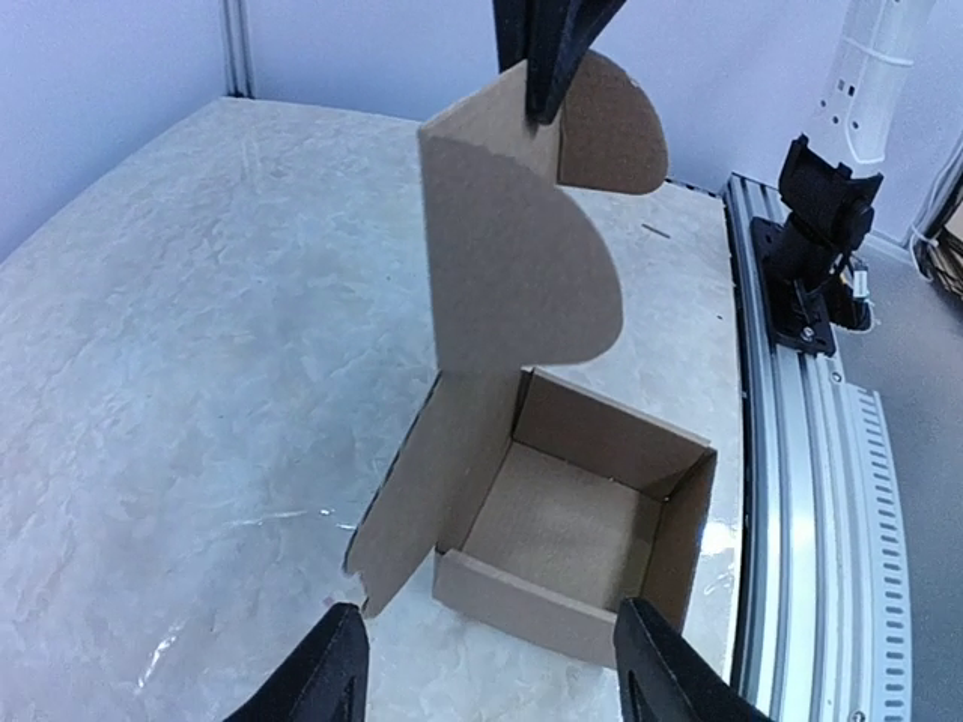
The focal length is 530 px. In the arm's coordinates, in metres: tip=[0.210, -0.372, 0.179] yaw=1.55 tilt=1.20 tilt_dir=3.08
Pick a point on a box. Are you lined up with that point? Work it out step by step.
Box: at (557, 500)
Where the gripper would land if lowered straight down: (454, 705)
Error right in the image: about 0.057 m
Error up in the image: about 0.112 m
Image right, in the arm's axes = (cos(yaw), sin(yaw)) = (cos(1.55), sin(1.55)) = (0.021, 1.000)
Image up, in the arm's axes = (-sin(yaw), cos(yaw)) = (-1.000, 0.021)
Move = error right * image right + error up * image up = 0.057 * (0.021, 1.000) + 0.112 * (-1.000, 0.021) = (-0.111, 0.059) m
Goal = tip + move = (0.210, -0.372) + (-0.111, 0.059) = (0.099, -0.313) m
Length of the move = sqrt((-0.111)^2 + 0.059^2) = 0.126 m
Lined up (within 0.02 m)? 0.126 >= 0.02, so no
